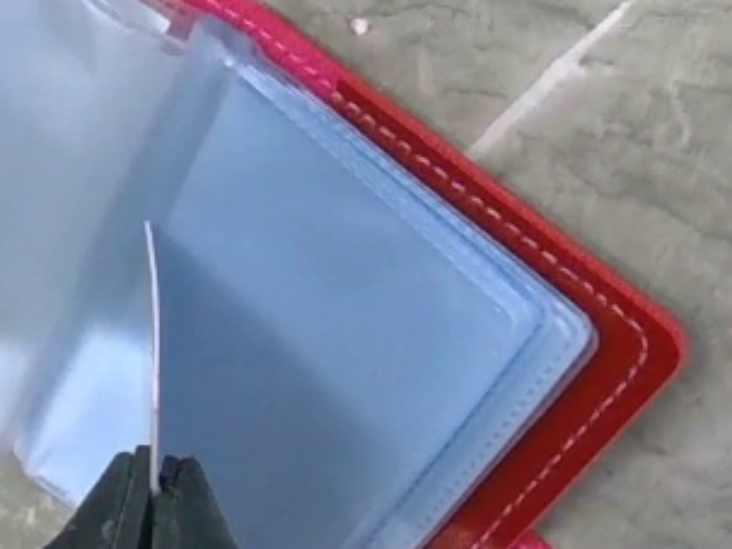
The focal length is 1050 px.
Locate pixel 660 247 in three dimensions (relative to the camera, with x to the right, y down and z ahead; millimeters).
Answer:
(37, -3, 141)

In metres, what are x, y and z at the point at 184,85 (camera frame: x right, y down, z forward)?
(-0.028, -0.029, 0.161)

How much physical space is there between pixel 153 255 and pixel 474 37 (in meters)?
0.063

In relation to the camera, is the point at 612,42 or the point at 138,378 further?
the point at 138,378

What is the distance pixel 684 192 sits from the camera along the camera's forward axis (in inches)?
5.41

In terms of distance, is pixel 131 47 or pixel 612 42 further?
pixel 131 47

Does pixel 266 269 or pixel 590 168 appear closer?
pixel 590 168

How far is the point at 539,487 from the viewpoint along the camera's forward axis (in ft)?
0.510

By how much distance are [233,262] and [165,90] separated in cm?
2.9

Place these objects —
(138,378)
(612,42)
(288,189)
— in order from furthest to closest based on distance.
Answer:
1. (138,378)
2. (288,189)
3. (612,42)

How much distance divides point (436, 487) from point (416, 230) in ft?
0.129

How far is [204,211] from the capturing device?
166 millimetres

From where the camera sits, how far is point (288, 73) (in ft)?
0.507

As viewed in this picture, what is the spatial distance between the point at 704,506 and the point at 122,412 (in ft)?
0.318

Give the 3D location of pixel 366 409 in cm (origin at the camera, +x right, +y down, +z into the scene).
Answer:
(0.0, 2.1, 16.2)

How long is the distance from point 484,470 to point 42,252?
85mm

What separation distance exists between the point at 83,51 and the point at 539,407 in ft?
0.293

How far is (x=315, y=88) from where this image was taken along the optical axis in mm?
153

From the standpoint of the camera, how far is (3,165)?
180 mm

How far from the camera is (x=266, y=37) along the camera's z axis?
0.506 feet

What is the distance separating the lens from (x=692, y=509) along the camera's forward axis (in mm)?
149

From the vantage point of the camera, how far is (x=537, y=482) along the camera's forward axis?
6.12 inches

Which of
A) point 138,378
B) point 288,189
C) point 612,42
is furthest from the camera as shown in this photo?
point 138,378
